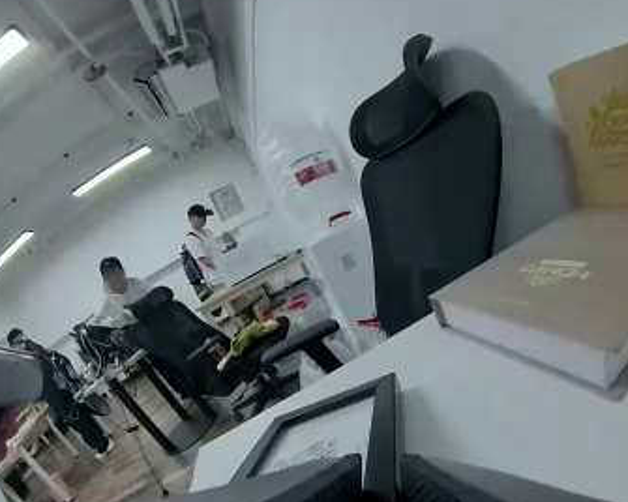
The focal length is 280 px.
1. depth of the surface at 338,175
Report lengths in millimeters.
1252 mm
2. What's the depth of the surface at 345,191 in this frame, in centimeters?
126.4 cm
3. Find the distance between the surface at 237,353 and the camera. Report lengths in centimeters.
157.9 cm
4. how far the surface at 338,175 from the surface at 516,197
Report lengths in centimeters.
86.6 cm
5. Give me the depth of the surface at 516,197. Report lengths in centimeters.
45.7 cm
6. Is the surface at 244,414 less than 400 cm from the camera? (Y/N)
Y
